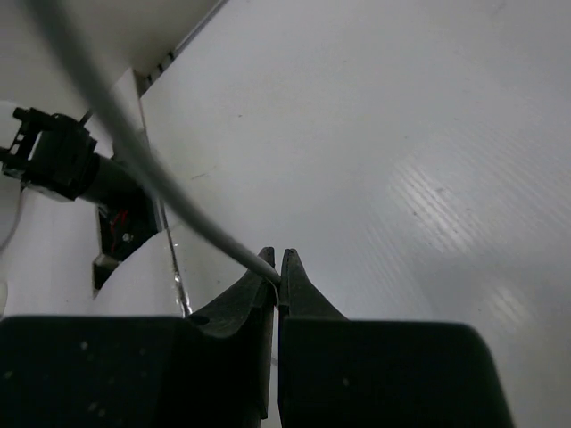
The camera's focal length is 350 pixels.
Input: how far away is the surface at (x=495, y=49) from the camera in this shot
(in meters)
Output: Around 0.263 m.
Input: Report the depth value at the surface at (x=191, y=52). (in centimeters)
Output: The depth is 54.2 cm.
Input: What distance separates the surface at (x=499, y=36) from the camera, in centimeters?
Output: Depth: 26.6 cm.
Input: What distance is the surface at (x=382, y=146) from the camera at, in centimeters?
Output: Approximately 29.0 cm.
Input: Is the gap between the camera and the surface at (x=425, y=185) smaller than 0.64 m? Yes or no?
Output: Yes.
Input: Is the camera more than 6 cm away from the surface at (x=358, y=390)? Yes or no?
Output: No.
